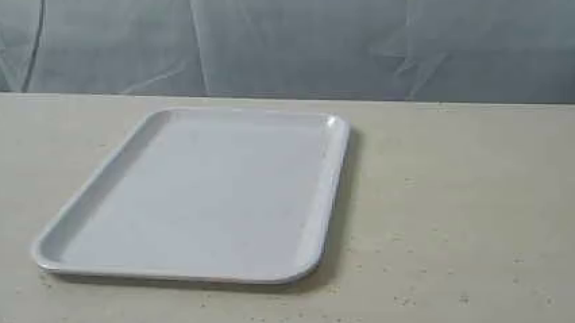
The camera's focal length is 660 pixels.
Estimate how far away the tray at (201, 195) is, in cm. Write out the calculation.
Real size ~ 19.4 cm
Edge pixels: (81, 188), (334, 201)
Apparent size = sqrt((334 - 81)**2 + (201 - 188)**2) = 253 px
Distance from the camera = focal length * real size / apparent size = 660 * 19.4 / 253 = 50.6 cm
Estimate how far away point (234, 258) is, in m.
0.451
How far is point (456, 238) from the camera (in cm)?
47.4
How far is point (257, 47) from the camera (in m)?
0.781
